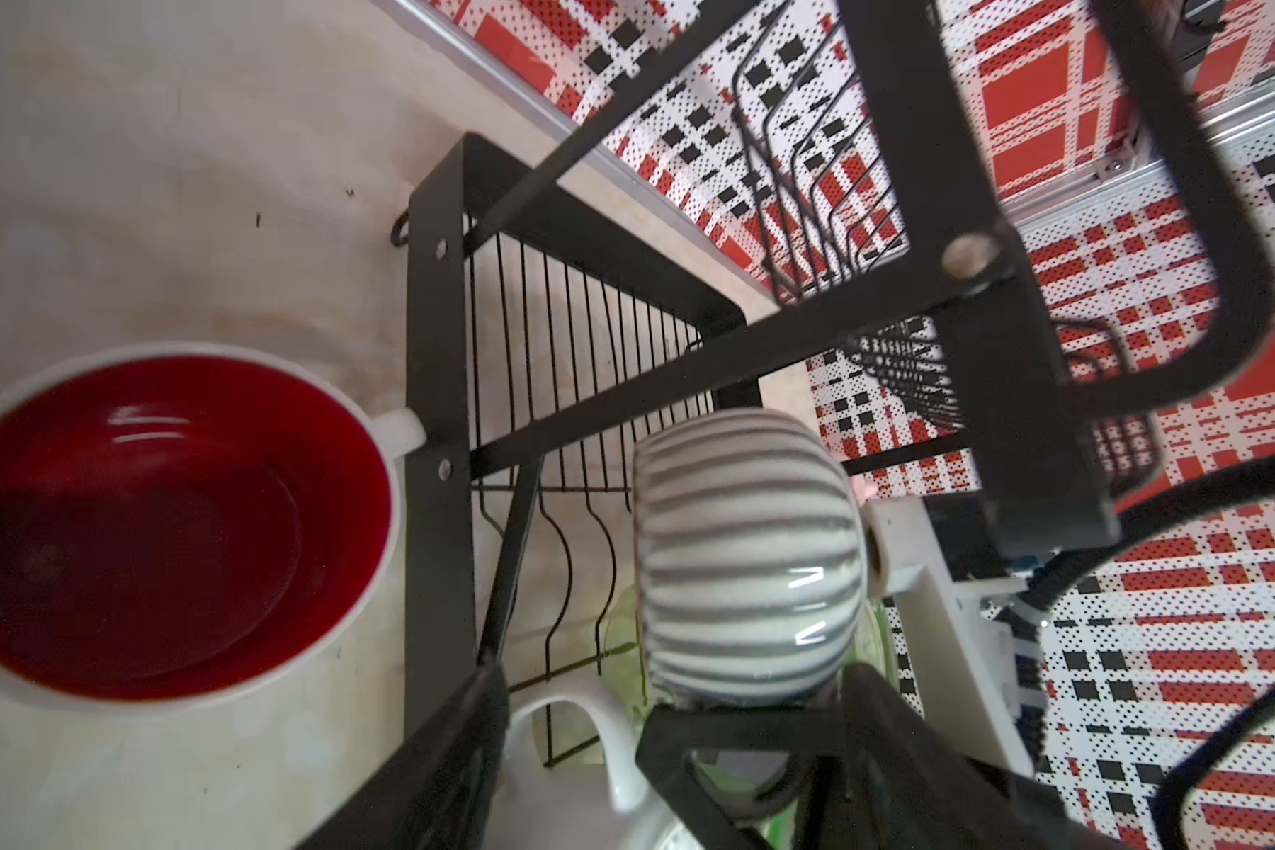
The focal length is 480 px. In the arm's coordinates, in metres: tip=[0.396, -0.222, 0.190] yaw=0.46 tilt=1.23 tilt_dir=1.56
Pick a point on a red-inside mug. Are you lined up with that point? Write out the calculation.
Red-inside mug: pixel (193, 491)
Where the gripper would land, going straight down: (327, 705)
Offset right in the picture ≈ -0.066 m
Offset up in the picture ≈ 0.060 m
Picture right, in the arm's axes = (cos(yaw), sin(yaw)) = (cos(0.46), sin(0.46)) = (0.896, 0.444)
Picture up, in the arm's axes = (-sin(yaw), cos(yaw)) = (-0.444, 0.896)
Move = offset right · picture right + offset up · picture up = -0.066 · (0.896, 0.444) + 0.060 · (-0.444, 0.896) = (-0.086, 0.024) m
Goal = tip + move = (0.396, -0.222) + (-0.086, 0.024) = (0.310, -0.198) m
Length of the move = √((-0.086)² + 0.024²) = 0.089 m
Lined up (within 0.02 m)? 0.089 ≥ 0.02, so no
